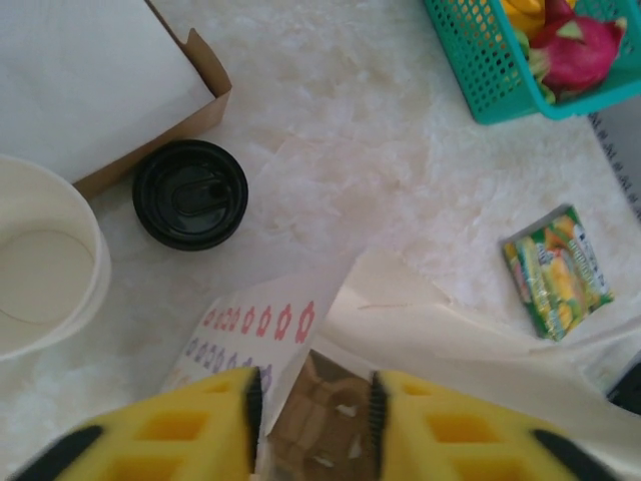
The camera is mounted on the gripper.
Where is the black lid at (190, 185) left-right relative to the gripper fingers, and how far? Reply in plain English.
Approximately 4.2 in left.
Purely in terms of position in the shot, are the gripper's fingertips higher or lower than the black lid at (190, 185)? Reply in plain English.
In the shot, the gripper's fingertips appear lower than the black lid at (190, 185).
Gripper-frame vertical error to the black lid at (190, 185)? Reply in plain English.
You'd move 1.2 in down.
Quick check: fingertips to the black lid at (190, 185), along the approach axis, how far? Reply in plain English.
About 9.9 in, forward only.
